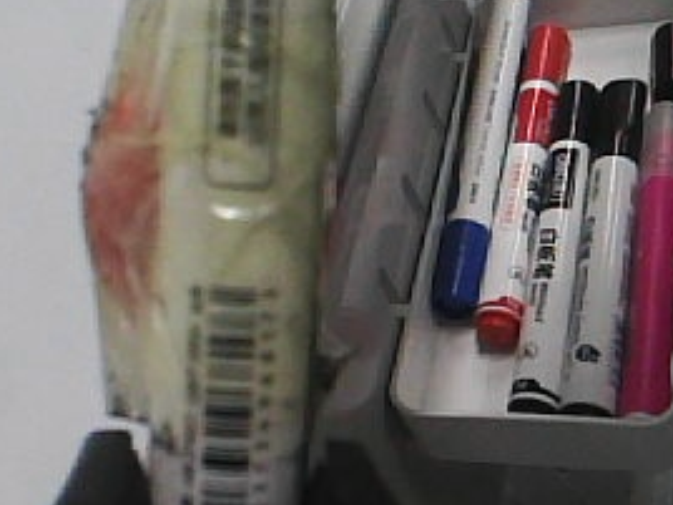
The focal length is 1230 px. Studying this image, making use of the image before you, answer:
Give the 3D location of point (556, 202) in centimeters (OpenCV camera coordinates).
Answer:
(7.1, -1.7, 41.2)

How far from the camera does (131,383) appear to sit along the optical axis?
10.5 cm

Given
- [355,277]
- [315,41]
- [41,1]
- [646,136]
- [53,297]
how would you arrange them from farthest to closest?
[646,136] > [355,277] > [41,1] > [53,297] > [315,41]

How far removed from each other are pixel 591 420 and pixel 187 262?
0.879 feet

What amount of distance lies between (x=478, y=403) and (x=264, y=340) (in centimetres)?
29.0

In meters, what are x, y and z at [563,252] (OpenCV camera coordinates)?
(0.071, 0.000, 0.398)

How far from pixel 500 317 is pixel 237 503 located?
29.5 centimetres

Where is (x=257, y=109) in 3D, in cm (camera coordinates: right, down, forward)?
(-0.6, -1.1, 9.6)

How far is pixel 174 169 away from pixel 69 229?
0.445 feet

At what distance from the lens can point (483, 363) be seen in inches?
15.38

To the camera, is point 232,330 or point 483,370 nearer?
point 232,330

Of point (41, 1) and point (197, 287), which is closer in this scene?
point (197, 287)

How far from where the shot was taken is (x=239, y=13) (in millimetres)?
95

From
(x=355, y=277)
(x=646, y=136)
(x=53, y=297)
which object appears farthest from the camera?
(x=646, y=136)

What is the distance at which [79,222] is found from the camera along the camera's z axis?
22.7 cm

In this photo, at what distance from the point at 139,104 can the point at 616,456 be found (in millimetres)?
278

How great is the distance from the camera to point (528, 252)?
406 millimetres

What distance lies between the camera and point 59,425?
0.210 metres

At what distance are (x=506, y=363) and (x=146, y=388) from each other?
29.3 centimetres

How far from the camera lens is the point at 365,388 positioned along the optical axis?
372 millimetres

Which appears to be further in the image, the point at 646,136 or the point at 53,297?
the point at 646,136

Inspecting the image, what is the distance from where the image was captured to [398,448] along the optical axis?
15.30 inches

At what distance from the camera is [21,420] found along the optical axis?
0.207 meters
